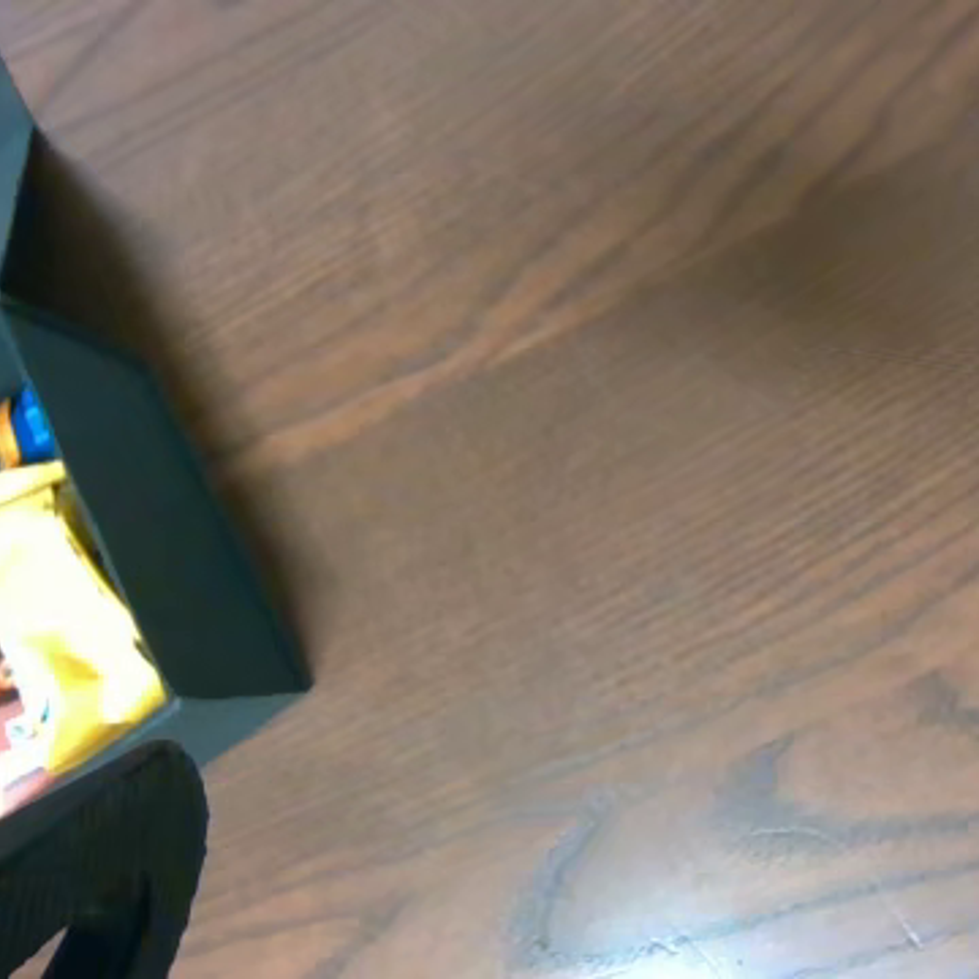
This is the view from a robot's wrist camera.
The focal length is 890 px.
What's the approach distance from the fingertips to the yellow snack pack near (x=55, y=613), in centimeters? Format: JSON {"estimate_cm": 18.9}
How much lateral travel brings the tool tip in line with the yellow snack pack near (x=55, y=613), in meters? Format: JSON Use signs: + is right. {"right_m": -0.197}
